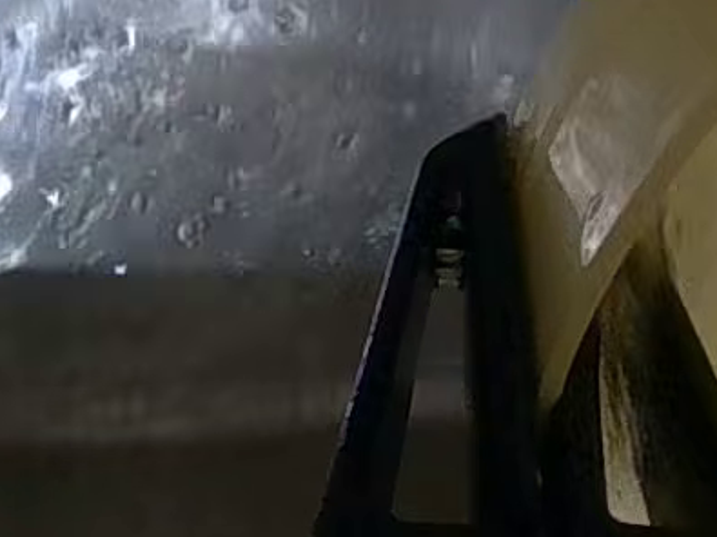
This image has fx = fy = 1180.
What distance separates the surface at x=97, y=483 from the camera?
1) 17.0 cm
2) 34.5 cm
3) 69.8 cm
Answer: 2
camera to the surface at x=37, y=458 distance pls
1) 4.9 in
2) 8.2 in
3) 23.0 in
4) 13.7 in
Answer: 4
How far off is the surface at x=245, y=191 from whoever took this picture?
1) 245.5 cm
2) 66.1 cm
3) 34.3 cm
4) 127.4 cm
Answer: 3
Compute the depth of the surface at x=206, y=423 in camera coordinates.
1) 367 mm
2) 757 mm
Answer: 1
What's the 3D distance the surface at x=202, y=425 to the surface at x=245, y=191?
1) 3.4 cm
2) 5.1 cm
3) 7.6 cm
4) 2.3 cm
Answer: 3
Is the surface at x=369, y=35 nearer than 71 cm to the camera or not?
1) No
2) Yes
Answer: 2
